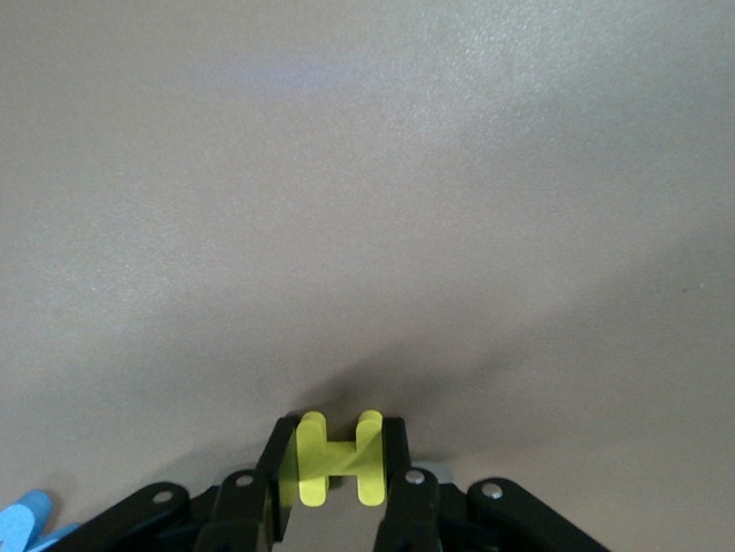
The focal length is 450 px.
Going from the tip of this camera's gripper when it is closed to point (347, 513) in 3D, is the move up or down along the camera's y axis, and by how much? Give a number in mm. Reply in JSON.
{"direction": "down", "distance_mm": 26}

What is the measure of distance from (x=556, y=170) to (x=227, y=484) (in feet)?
0.436

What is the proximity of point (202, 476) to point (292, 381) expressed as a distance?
2.00 inches

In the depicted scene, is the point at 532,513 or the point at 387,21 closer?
the point at 532,513

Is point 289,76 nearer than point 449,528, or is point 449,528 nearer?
point 449,528

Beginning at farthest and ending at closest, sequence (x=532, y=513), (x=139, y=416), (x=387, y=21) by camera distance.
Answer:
(x=139, y=416) > (x=387, y=21) > (x=532, y=513)

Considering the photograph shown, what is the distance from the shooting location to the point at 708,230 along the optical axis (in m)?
0.141

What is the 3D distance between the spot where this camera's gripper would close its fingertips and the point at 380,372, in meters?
0.033

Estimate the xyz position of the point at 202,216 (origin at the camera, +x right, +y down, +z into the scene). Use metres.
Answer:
(-0.056, -0.020, 0.149)

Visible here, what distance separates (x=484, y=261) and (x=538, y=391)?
1.92 inches

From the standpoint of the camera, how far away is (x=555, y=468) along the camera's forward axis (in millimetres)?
155

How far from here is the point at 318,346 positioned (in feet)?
0.502

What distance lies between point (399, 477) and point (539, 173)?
0.101 meters

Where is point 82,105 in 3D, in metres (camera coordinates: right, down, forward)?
(-0.095, -0.057, 0.145)

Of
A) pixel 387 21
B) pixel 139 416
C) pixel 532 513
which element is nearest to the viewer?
pixel 532 513

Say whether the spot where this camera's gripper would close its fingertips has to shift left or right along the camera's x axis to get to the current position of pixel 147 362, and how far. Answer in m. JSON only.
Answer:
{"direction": "left", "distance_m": 0.068}

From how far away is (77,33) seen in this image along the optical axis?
14.2 cm

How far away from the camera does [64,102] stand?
0.145 meters

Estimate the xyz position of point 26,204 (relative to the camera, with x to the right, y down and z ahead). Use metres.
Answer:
(-0.118, -0.025, 0.151)

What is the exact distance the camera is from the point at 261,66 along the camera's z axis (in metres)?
0.141

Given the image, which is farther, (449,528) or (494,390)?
(494,390)

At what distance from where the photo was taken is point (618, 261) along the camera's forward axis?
144 mm

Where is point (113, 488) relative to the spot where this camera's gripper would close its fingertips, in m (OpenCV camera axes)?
(-0.085, 0.019, 0.001)

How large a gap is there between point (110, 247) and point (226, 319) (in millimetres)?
47

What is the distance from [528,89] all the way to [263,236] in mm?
97

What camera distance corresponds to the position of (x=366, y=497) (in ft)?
0.481

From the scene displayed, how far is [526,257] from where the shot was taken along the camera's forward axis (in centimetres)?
14.5
